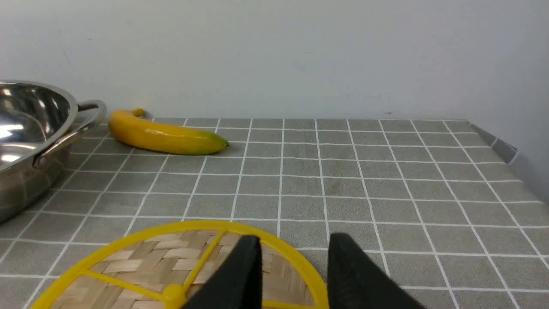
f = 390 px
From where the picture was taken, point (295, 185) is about 43cm away.
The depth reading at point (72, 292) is 28cm.
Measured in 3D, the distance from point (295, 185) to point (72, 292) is 23cm.
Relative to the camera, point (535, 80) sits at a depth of 55cm.
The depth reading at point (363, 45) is 52cm.
